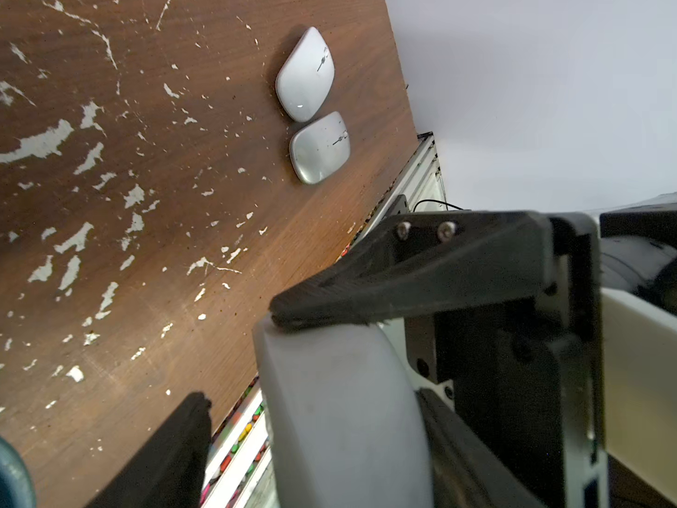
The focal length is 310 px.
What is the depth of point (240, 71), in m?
0.280
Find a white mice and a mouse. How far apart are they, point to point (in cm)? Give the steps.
White mice: at (305, 77), depth ≈ 32.0 cm
Mouse: at (320, 143), depth ≈ 33.7 cm
Offset across the image ≈ 6.1 cm
Depth offset = 33.7 − 32.0 = 1.7 cm
Distance = √(offset across the image² + depth offset²) = √(6.1² + 1.7²) = 6.3 cm
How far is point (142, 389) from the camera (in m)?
0.204
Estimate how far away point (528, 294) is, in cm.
8.6
